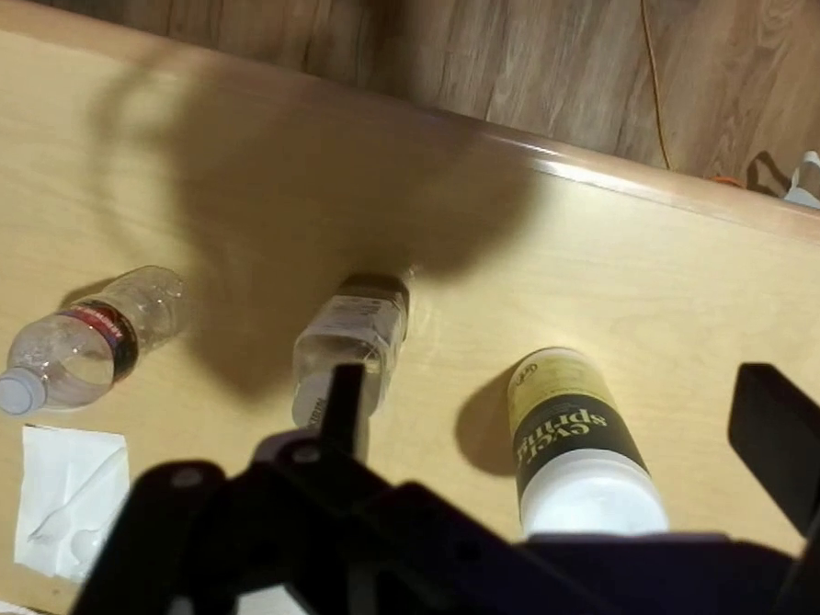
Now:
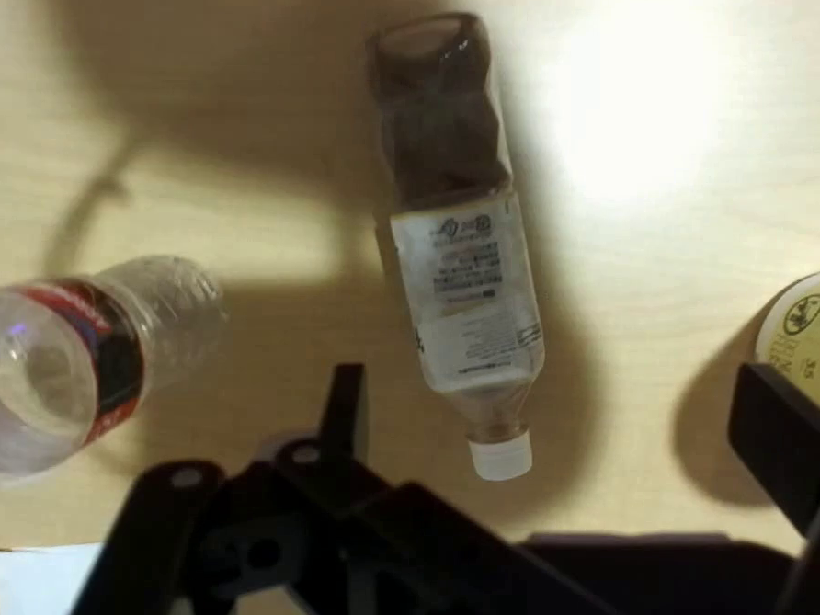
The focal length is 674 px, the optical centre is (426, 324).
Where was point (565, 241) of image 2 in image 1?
[407, 301]
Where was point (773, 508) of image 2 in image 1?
[509, 478]
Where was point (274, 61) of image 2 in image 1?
[241, 160]
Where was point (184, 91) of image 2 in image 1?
[182, 167]
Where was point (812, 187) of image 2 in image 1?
[556, 297]
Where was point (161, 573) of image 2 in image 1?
on the gripper
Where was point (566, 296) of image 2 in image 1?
[403, 334]
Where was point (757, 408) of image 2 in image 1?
on the gripper
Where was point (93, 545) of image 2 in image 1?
[89, 432]
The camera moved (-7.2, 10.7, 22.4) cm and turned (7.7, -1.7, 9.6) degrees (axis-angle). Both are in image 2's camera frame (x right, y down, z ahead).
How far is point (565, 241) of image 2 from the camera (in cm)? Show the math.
Match in image 1: (407, 301)
Lens distortion: small
With the camera's turn undone = (407, 301) rotated by (-7.7, 1.7, -9.6) degrees = (431, 393)
Parallax in y = 393 - 241 = 152 px
Pixels from centre = 393 - 324 = 69 px
Depth = (focal length * move down - pixels from centre * move ahead) / parallax = (674 * 10.7 - 69 * 22.4) / 152 = (7211.8 - 1545.6) / 152 = 5666.2 / 152 = 37.3 cm
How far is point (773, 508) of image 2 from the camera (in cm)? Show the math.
Match in image 1: (509, 478)
Lens distortion: small
With the camera's turn undone = (509, 478) rotated by (-7.7, 1.7, -9.6) degrees = (566, 559)
Parallax in x = 566 - 773 = -207 px
Pixels from centre = 566 - 426 = 140 px
Depth = (focal length * move right - pixels from centre * move ahead) / parallax = (674 * (-7.2) - 140 * 22.4) / (-207) = (-4852.8 - 3136) / (-207) = -7988.8 / (-207) = 38.6 cm
